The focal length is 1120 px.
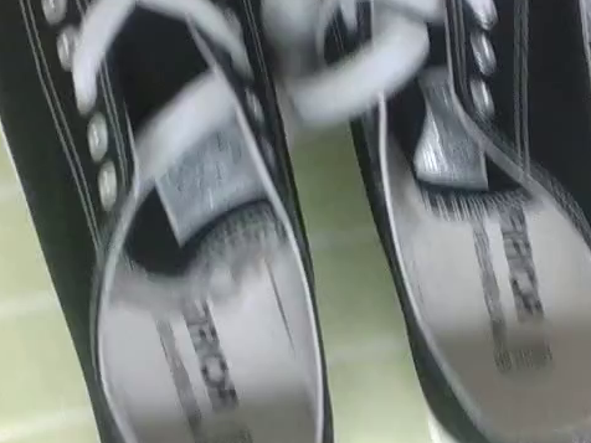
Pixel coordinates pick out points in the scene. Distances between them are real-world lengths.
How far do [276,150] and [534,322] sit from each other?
87 millimetres

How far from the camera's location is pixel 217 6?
0.326 meters

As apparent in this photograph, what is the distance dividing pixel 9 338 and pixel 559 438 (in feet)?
0.584

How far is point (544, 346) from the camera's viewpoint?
1.010 feet

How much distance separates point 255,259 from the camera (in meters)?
0.302

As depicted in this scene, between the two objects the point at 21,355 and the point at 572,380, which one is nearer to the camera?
the point at 572,380

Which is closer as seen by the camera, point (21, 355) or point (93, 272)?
point (93, 272)

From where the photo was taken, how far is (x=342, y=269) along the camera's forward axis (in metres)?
0.379

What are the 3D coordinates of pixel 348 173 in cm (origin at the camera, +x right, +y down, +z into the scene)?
(1.8, -1.7, 38.8)

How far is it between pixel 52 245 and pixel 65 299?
17 mm

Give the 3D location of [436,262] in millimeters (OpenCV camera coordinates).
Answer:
(40, 12, 316)

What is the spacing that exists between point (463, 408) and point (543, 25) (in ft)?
0.401

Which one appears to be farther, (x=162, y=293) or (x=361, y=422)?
(x=361, y=422)

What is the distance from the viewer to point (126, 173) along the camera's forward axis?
303mm

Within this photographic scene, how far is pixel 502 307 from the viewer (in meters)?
0.313

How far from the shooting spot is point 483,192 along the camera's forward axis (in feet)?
1.051

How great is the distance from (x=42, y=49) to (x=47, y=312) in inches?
3.48

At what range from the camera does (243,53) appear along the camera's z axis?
12.63 inches

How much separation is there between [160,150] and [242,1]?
65 millimetres

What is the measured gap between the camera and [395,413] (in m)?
0.367

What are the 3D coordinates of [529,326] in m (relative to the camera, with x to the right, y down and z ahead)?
(0.065, 0.030, 0.310)
